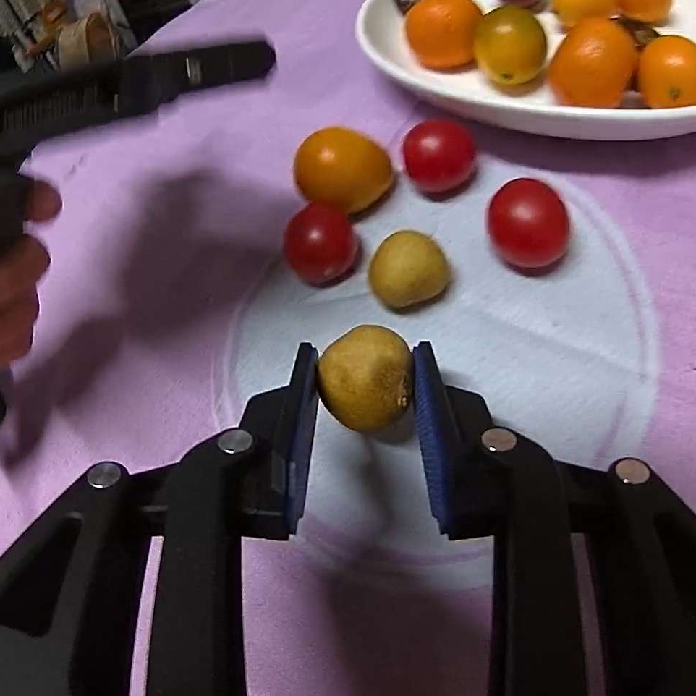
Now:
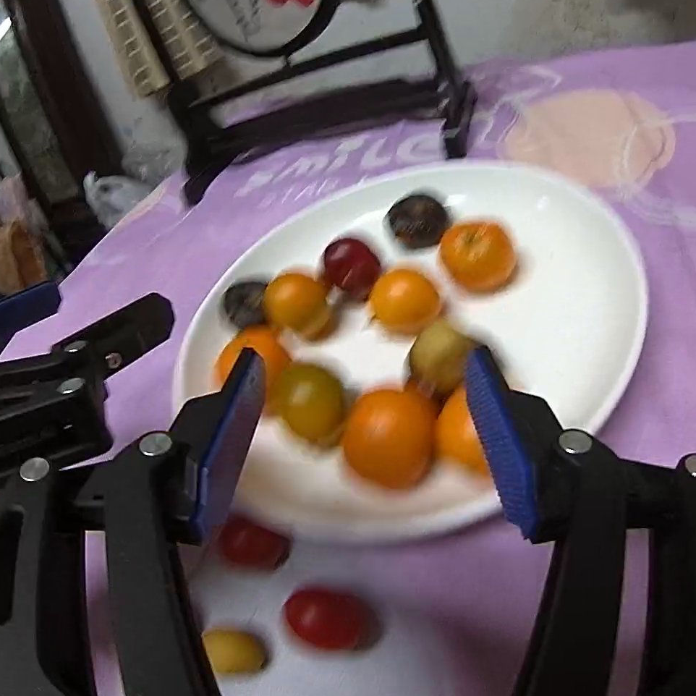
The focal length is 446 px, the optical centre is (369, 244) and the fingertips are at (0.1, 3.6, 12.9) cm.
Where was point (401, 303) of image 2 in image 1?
out of view
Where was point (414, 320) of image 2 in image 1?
[592, 16]
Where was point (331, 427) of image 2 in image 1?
[533, 62]
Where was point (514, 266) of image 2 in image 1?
[669, 12]
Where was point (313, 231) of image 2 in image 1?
out of view
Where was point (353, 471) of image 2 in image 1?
[561, 86]
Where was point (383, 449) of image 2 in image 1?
[589, 72]
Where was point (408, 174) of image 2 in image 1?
out of view
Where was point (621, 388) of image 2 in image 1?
out of view
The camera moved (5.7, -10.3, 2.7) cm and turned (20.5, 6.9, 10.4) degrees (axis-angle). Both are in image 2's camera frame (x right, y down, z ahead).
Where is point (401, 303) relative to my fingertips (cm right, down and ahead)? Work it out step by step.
Match in image 1: out of view, so can't triangulate
Depth by eye ~ 22.1 cm
Right of the camera = (x - centre x) * depth / focal length = (401 - 369) * 22.1 / 446 = 1.6 cm
Down from the camera = (y - centre y) * depth / focal length = (303 - 244) * 22.1 / 446 = 2.9 cm
From the fingertips = (right, down, depth) - fingertips = (1.6, 2.9, 22.1) - (0.1, 3.6, 12.9) = (1.5, -0.7, 9.2) cm
Between the fingers? no
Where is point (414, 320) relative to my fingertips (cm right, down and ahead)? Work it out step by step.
Match in image 1: (592, 16)
Lens distortion: too large to triangulate
Depth by eye ~ 22.2 cm
Right of the camera = (x - centre x) * depth / focal length = (414 - 369) * 22.2 / 446 = 2.2 cm
Down from the camera = (y - centre y) * depth / focal length = (320 - 244) * 22.2 / 446 = 3.8 cm
From the fingertips = (right, down, depth) - fingertips = (2.2, 3.8, 22.2) - (0.1, 3.6, 12.9) = (2.1, 0.2, 9.3) cm
Between the fingers? no
